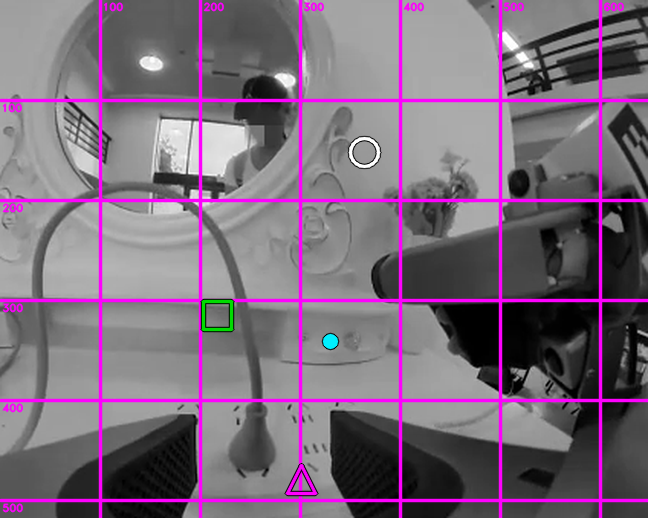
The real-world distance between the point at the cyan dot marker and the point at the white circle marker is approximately 36.8cm.
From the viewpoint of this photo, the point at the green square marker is 33.8cm away.
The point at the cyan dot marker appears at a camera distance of 31.2cm.
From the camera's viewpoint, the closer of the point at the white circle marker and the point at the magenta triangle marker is the point at the magenta triangle marker.
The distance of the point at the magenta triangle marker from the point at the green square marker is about 27.9cm.
